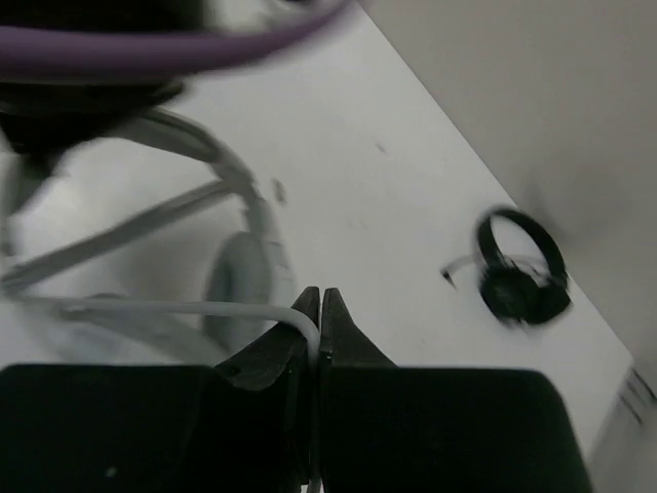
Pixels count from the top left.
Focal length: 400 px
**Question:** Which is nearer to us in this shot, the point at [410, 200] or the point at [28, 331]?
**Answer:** point at [28, 331]

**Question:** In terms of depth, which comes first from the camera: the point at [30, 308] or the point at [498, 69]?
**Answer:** point at [30, 308]

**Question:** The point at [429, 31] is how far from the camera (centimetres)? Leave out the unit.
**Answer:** 56.7

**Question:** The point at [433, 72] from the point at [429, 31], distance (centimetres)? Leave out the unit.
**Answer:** 5.8

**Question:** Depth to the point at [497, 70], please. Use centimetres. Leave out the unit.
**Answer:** 53.1

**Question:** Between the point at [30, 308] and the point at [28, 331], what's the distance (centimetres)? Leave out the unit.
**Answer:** 2.0

